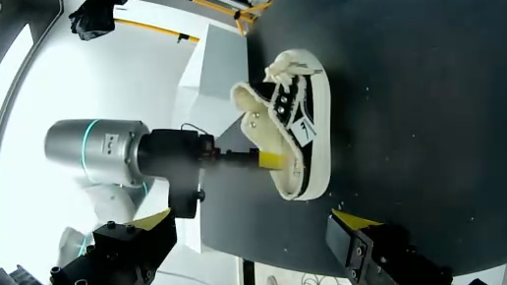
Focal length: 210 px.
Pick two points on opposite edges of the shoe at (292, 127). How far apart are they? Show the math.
Actual size ~ 12.3 cm
Opposite edges: (252, 141), (329, 115)
Size in the image = sqrt((329 - 252)**2 + (141 - 115)**2) = 81 px
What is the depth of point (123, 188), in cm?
28.1
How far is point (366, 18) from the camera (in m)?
0.248
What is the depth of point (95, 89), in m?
1.360
